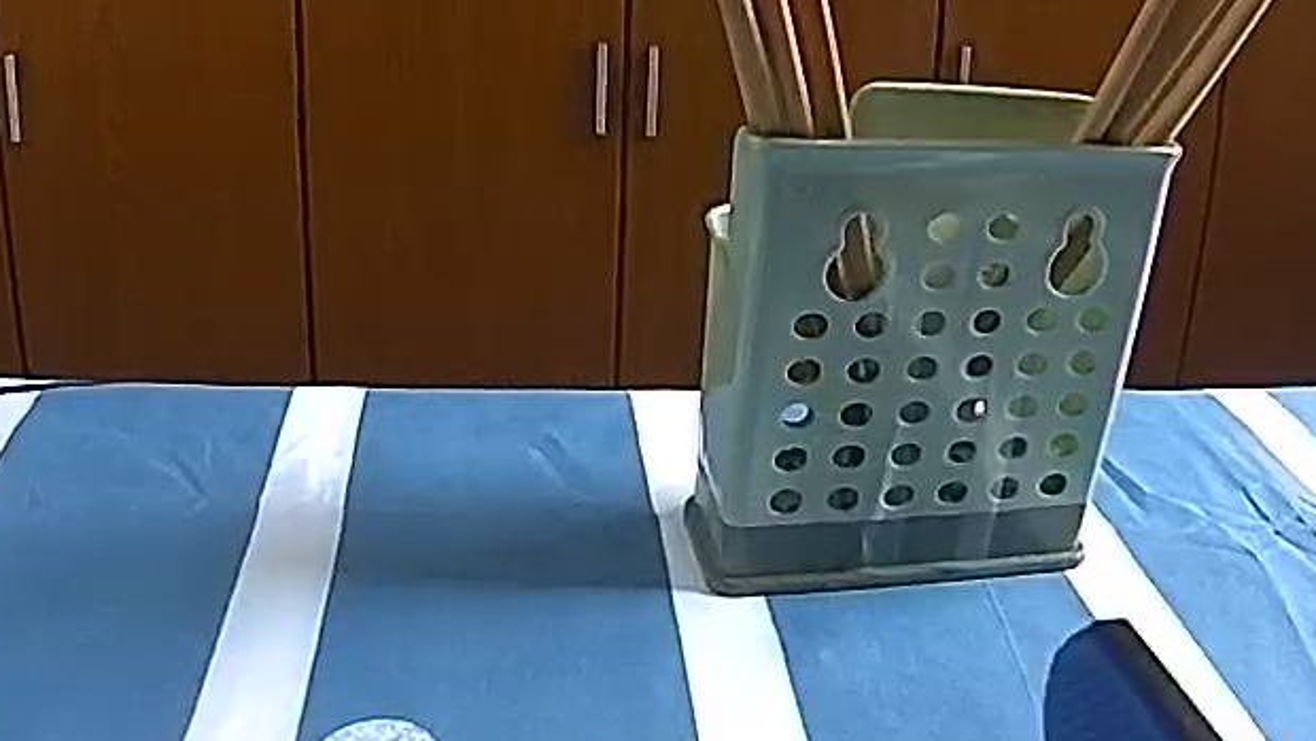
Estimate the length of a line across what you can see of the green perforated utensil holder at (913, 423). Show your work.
Physical size ≈ 15.2 cm
Opposite edges: (913, 577), (949, 88)
Size in the image = √((949 - 913)² + (577 - 88)²) = 490 px
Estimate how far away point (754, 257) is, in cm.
34.4
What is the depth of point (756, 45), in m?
0.312
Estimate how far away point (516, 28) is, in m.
1.458
